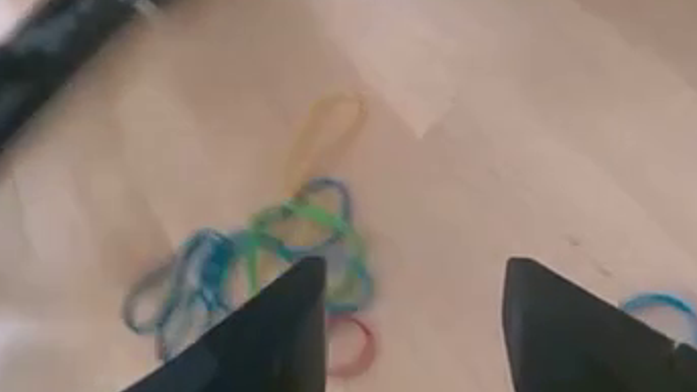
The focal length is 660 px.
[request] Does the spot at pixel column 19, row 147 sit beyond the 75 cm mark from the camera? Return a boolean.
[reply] False
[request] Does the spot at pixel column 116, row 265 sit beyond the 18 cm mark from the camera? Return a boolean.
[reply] True
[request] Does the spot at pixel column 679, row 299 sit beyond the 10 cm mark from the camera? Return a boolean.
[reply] True
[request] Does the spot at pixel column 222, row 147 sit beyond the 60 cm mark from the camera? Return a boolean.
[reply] False
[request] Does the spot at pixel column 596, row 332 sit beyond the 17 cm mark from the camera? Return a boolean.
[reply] False
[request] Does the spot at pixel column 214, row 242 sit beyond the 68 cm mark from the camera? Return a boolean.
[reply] False
